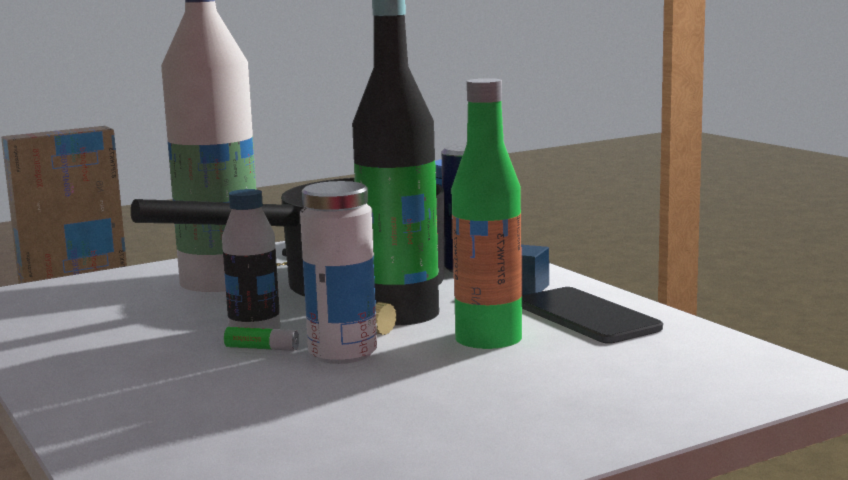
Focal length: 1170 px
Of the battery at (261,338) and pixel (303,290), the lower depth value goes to the battery at (261,338).
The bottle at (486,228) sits 39.3 inches from the camera.
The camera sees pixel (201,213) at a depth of 43.6 inches.
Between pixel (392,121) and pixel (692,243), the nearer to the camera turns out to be pixel (392,121).
